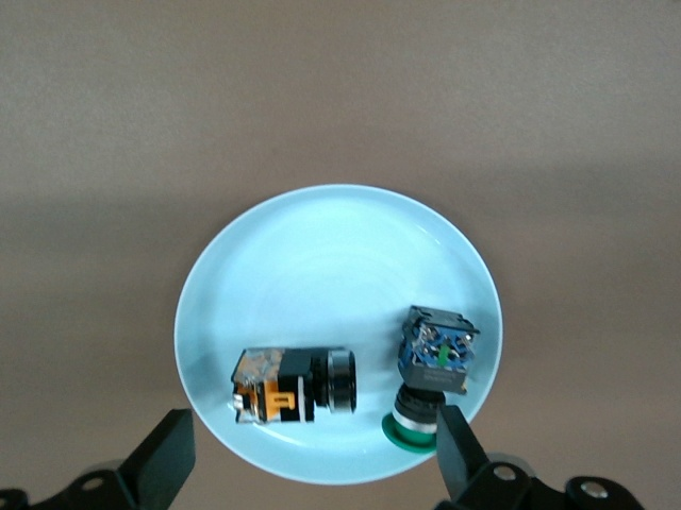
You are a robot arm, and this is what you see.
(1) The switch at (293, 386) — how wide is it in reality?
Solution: Around 4.1 centimeters.
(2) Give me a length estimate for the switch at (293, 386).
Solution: Around 6.6 centimeters.
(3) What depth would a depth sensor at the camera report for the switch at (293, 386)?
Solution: Around 21.9 centimeters.
